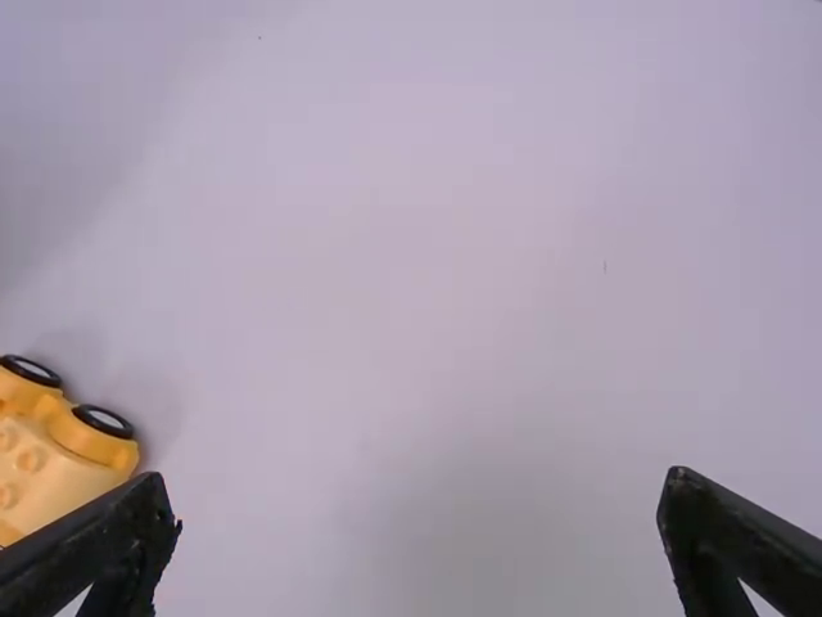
1. How far is the car from the end of the gripper fingers? Reply in plain English.
The car is located 18.3 cm from the end effector's fingertips.
